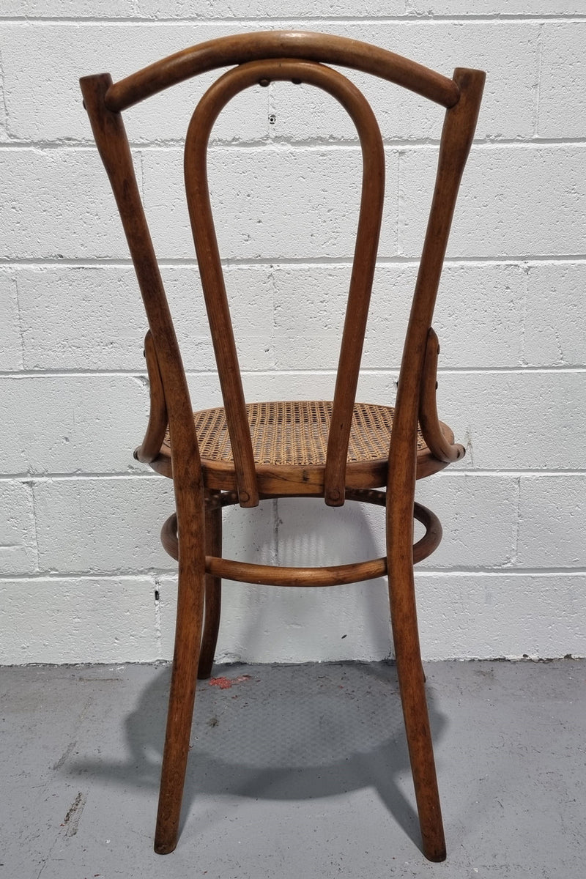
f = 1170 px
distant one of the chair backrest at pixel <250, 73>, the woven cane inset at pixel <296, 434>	woven cane inset
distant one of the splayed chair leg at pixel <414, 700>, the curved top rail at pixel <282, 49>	splayed chair leg
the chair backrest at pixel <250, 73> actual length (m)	0.48
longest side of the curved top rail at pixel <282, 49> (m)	0.34
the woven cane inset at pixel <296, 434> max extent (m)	0.33
